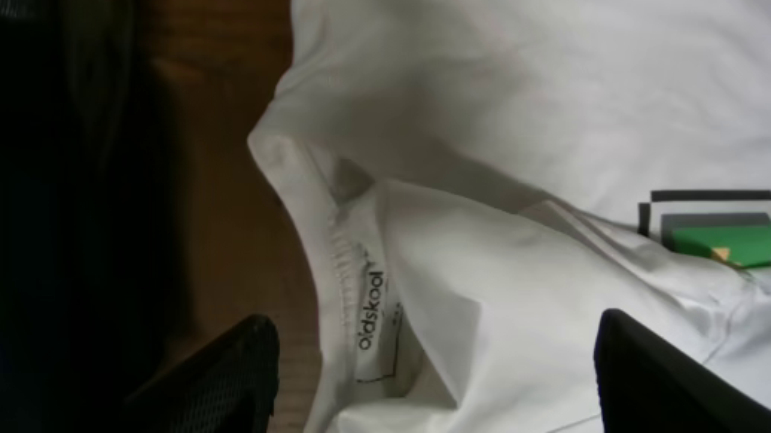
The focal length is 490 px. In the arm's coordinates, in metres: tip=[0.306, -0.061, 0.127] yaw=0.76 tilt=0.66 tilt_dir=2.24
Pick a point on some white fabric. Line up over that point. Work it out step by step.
White fabric: pixel (517, 76)
Going straight down, the gripper lands at: (404, 293)
Gap right in the picture ≈ 0.055 m
Gap up in the picture ≈ 0.108 m
Picture right, in the arm's axes = (cos(yaw), sin(yaw)) = (cos(0.76), sin(0.76)) = (0.725, 0.689)
Picture up, in the arm's axes = (-sin(yaw), cos(yaw)) = (-0.689, 0.725)
Move = gap right × picture right + gap up × picture up = 0.055 × (0.725, 0.689) + 0.108 × (-0.689, 0.725) = (-0.035, 0.116) m
Target = tip + move = (0.306, -0.061) + (-0.035, 0.116) = (0.271, 0.055) m
Distance to move = √((-0.035)² + 0.116²) = 0.121 m
Lined up already (within 0.02 m)? 0.121 ≥ 0.02, so no
